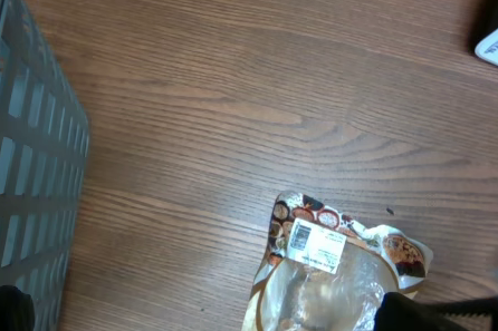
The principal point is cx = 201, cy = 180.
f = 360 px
What is the 3D position of the white barcode label relative to the camera, given as x, y, z in cm with axes x right, y down, z forward?
=> (10.7, 6.2, 34.1)
